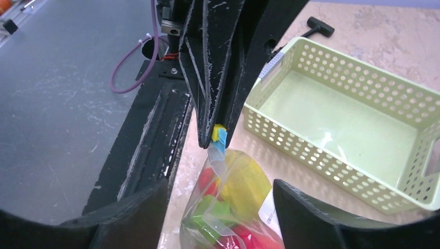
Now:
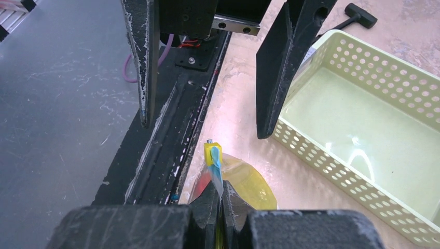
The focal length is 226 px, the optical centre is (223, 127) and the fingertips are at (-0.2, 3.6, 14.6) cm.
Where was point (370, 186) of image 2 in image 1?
[340, 163]
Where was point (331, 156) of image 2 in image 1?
[305, 140]
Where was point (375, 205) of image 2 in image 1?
[347, 181]
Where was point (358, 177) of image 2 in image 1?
[329, 156]
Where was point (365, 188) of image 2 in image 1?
[336, 166]
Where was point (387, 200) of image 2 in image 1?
[355, 173]
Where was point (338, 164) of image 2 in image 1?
[311, 147]
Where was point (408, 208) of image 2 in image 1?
[372, 177]
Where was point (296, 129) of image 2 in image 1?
[272, 120]
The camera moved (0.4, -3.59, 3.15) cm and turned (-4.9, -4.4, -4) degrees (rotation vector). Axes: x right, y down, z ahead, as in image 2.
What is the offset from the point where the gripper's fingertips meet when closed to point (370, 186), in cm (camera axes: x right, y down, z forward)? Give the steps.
In image 1: (340, 163)
Lens distortion: small
With the camera's turn undone = (340, 163) rotated by (4.9, 4.4, 4) degrees = (359, 153)
Disparity in y = 153 - 186 = -33 px
Pixels from centre = 153 - 127 = 26 px
Depth = (focal length · move down - pixels from centre · move ahead) / disparity = (226 · (-3.59) - 26 · 3.15) / (-33) = (-811.34 - 81.9) / (-33) = -893.24 / (-33) = 27.1 cm
Right of the camera ≈ 17.8 cm
Down from the camera ≈ 7.2 cm
From the fingertips = (right, down, depth) - fingertips = (17.8, 7.2, 27.1) - (-0.2, 3.6, 14.6) = (18.0, 3.6, 12.5) cm
Between the fingers? no
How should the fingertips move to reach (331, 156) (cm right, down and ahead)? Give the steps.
In image 1: (305, 140)
Lens distortion: small
With the camera's turn undone = (305, 140) rotated by (4.9, 4.4, 4) degrees = (325, 127)
Disparity in y = 127 - 156 = -29 px
Pixels from centre = 127 - 127 = 0 px
Depth = (focal length · move down - pixels from centre · move ahead) / disparity = (226 · (-3.59) - 0 · 3.15) / (-29) = (-811.34 - 0) / (-29) = -811.34 / (-29) = 28.0 cm
Right of the camera = (x - centre x) · depth / focal length = (331 - 223) · 28.0 / 226 = 13.4 cm
Down from the camera = (y - centre y) · depth / focal length = (156 - 127) · 28.0 / 226 = 3.6 cm
From the fingertips = (right, down, depth) - fingertips = (13.4, 3.6, 28.0) - (-0.2, 3.6, 14.6) = (13.6, 0.0, 13.4) cm
Between the fingers? no
